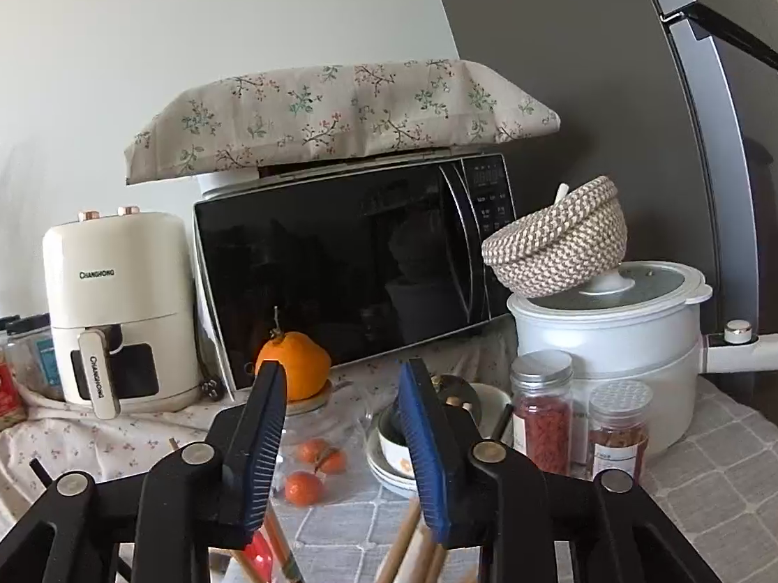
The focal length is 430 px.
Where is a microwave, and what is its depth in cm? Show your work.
Location: (363, 254)
Endpoints: (329, 164), (385, 351)
Apparent size = sqrt((385 - 329)^2 + (351 - 164)^2) = 195 px
Actual size ≈ 25.7 cm
Depth = focal length * actual size / apparent size = 430 * 25.7 / 195 = 56.7 cm
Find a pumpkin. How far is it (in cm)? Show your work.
Location: (305, 362)
Endpoints: (267, 341), (321, 389)
Apparent size = sqrt((321 - 267)^2 + (389 - 341)^2) = 72 px
Actual size ≈ 7.4 cm
Depth = focal length * actual size / apparent size = 430 * 7.4 / 72 = 44.2 cm
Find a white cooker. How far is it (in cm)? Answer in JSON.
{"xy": [626, 324], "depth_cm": 31.4}
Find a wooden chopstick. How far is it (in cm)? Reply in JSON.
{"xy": [289, 566], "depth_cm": 18.6}
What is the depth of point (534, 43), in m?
0.670
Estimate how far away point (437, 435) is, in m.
0.082
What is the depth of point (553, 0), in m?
0.585
